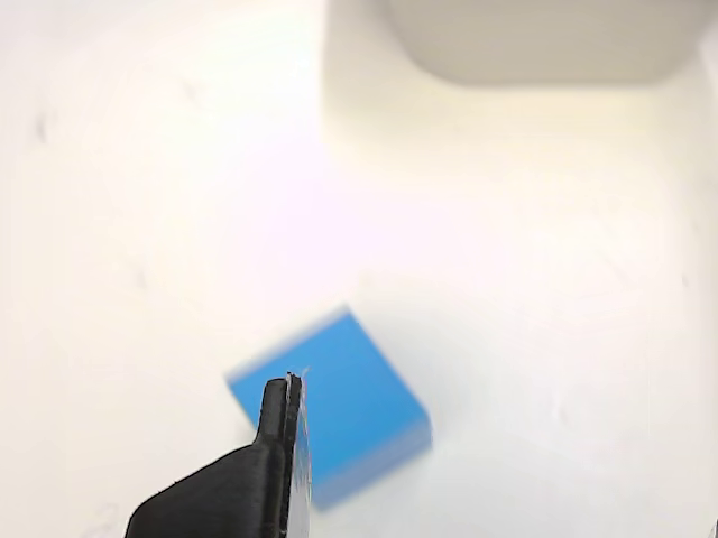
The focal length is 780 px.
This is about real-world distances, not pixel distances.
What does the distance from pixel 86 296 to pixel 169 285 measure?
0.041 metres

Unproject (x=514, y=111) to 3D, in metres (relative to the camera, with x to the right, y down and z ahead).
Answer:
(0.061, -0.073, 0.339)

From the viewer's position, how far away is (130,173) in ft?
1.133

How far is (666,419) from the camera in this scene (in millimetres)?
273

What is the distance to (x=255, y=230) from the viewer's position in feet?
1.067

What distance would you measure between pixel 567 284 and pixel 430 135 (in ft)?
0.299

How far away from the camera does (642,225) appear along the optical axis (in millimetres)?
309

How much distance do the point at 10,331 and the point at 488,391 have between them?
8.33 inches

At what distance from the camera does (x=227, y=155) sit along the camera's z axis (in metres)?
0.344

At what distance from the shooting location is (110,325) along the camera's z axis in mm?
312

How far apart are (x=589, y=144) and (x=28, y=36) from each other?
1.065 ft

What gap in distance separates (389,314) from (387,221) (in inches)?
1.64

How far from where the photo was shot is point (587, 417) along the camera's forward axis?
277mm

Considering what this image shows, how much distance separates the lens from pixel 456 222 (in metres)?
0.318

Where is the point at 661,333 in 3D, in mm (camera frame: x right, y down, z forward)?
(112, 24, 288)

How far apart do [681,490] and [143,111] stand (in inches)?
11.83

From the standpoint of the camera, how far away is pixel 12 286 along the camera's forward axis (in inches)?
12.77

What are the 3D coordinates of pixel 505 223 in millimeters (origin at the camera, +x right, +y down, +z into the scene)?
(51, -20, 315)
